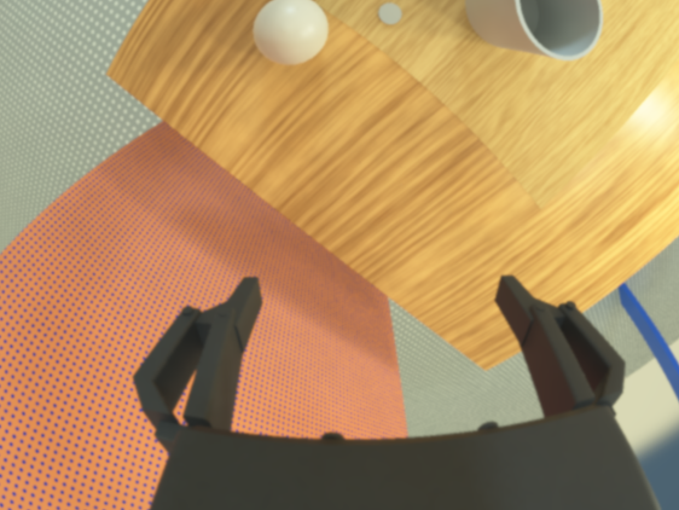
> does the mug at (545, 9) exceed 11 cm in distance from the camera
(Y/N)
Y.
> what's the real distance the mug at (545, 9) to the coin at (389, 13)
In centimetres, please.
About 14.1 cm.
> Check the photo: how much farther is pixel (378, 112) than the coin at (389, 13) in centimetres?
About 5.9 cm.
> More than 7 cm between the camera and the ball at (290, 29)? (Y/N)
Y.
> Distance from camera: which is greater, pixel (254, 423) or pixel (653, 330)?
Pixel (653, 330).
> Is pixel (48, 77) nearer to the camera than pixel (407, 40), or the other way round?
Pixel (407, 40).
